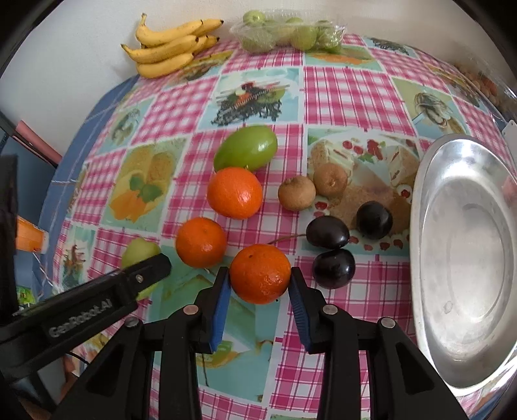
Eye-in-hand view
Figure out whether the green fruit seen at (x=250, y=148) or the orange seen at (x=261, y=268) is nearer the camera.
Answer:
The orange
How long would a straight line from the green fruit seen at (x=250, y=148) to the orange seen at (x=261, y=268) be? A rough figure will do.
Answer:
4 inches
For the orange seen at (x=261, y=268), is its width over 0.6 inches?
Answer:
Yes
